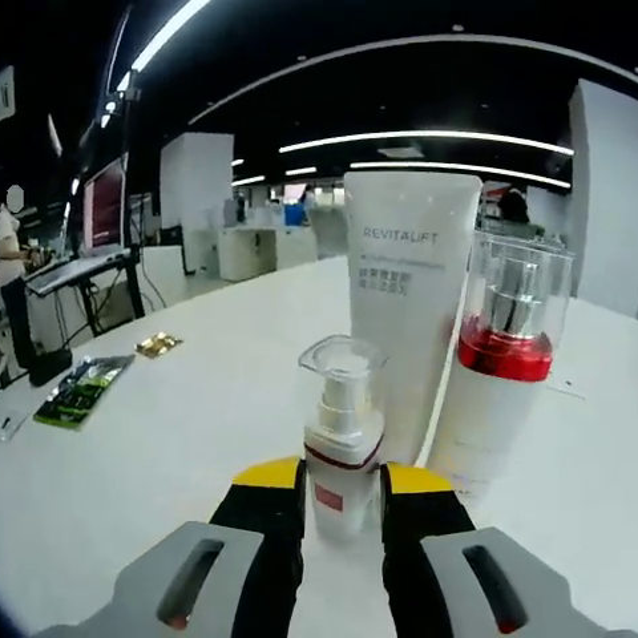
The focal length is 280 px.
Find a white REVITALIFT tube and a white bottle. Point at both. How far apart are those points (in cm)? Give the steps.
White REVITALIFT tube: pixel (412, 219), depth ≈ 10.1 cm
White bottle: pixel (344, 428), depth ≈ 8.8 cm
Gap in the image plane ≈ 8.0 cm
Depth gap = 10.1 - 8.8 = 1.3 cm
Distance = √(gap in the image plane² + depth gap²) = √(8.0² + 1.3²) = 8.1 cm
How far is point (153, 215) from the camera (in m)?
3.878
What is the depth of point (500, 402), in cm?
9.0
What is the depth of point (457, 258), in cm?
9.8
